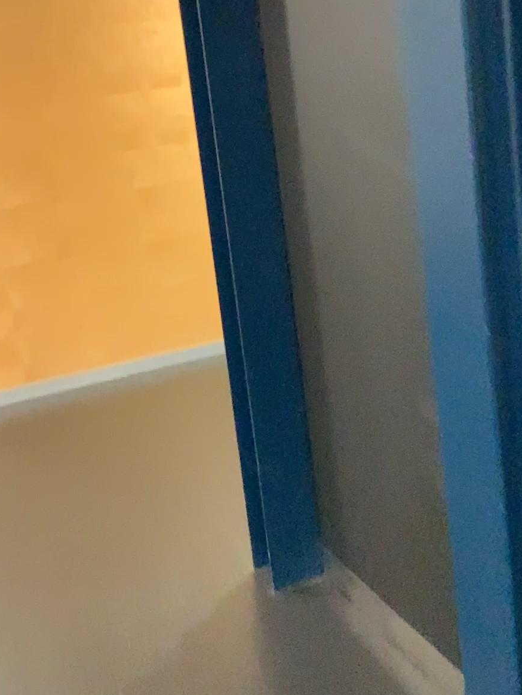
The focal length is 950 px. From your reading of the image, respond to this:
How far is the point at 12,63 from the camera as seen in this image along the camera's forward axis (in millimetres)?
4503

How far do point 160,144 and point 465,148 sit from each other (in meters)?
3.63

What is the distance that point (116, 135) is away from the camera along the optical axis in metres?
4.78

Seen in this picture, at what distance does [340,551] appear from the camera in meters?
2.73

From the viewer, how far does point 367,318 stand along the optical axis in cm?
219

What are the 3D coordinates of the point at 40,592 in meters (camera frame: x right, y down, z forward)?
(-0.65, 0.72, 2.89)

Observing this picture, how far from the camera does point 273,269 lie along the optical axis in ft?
8.49

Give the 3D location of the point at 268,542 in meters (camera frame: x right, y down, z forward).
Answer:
(0.02, 0.55, 2.76)

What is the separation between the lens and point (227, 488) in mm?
3419

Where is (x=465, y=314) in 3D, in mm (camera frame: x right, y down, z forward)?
(327, -54, 1528)

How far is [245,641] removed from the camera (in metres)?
2.52

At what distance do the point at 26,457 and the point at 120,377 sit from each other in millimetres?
1052

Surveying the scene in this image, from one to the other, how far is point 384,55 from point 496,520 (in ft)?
3.02

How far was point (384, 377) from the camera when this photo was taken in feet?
7.16

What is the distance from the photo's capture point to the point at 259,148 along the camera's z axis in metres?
2.51
